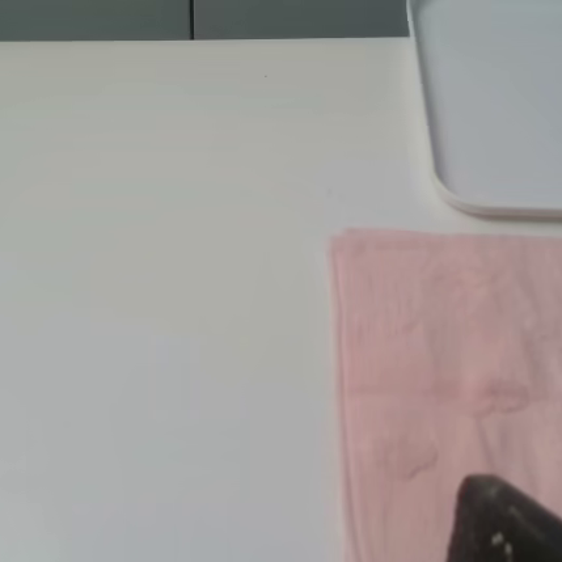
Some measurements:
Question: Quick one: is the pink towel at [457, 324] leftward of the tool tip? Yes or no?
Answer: no

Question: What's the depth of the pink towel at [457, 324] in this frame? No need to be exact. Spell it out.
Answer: forty-seven centimetres

